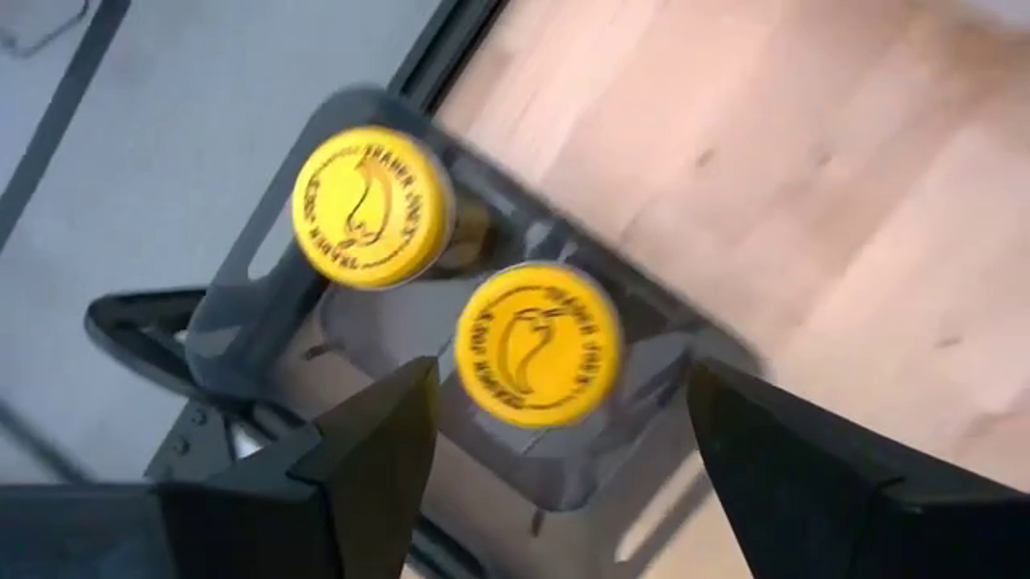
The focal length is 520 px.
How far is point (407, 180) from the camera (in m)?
0.153
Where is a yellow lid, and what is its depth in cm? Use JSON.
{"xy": [538, 340], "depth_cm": 15.3}
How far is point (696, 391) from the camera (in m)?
0.106
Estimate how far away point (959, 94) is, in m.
0.229
